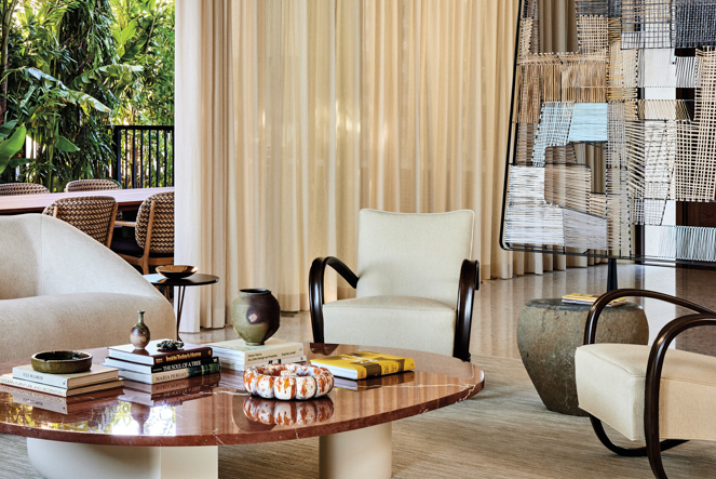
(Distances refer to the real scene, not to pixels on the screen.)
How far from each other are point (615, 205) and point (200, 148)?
2.31 metres

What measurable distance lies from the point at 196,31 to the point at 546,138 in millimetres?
2112

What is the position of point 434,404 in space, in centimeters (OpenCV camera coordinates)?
(22, 48, 367)

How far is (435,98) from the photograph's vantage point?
8.84 metres

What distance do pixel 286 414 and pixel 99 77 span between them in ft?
27.1

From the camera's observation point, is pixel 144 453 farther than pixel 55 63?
No

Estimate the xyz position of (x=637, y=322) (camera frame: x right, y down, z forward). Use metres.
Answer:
(1.14, 0.33, 5.22)

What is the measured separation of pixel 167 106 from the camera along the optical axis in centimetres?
1207

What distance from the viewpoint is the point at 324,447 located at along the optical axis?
4.07m

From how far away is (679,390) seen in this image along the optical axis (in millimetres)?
4047

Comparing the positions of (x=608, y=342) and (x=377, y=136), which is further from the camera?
(x=377, y=136)

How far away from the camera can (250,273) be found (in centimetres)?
725

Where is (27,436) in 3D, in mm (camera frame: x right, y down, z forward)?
(-870, 519, 3189)

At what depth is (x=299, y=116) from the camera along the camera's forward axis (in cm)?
764

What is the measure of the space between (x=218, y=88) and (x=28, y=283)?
80.2 inches

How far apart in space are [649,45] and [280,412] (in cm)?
402

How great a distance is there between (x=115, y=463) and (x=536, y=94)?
14.2 ft

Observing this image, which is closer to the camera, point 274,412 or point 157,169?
point 274,412

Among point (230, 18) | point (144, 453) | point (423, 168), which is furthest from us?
point (423, 168)

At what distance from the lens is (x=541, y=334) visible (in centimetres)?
518

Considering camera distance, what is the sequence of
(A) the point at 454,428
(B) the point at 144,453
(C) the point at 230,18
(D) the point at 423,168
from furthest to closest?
(D) the point at 423,168
(C) the point at 230,18
(A) the point at 454,428
(B) the point at 144,453

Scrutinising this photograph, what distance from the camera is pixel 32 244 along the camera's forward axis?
5.43 meters

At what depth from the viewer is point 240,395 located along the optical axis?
372 cm
